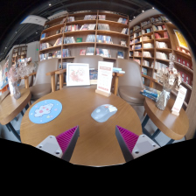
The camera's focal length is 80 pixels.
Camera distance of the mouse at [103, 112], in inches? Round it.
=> 12 inches.
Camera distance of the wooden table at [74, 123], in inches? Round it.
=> 11 inches.
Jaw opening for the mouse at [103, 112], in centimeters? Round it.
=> 6 centimeters.
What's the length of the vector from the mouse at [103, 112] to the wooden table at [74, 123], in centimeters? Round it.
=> 12 centimeters.
